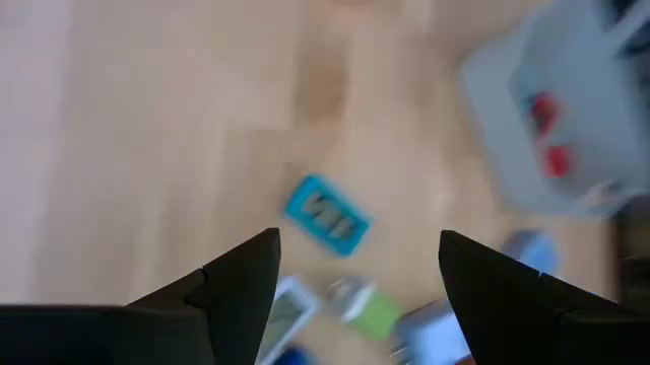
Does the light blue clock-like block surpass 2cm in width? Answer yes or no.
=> Yes
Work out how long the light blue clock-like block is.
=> 7cm
